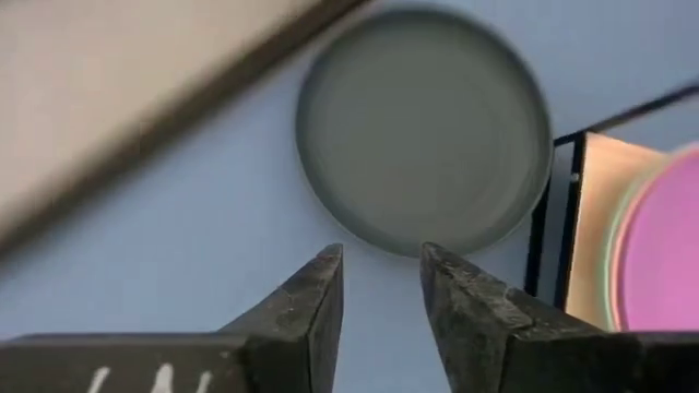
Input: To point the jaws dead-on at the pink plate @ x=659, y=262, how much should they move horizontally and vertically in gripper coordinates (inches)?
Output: Right by 7.0 in, down by 2.1 in.
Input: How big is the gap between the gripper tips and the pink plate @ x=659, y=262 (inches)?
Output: About 8.2 in.
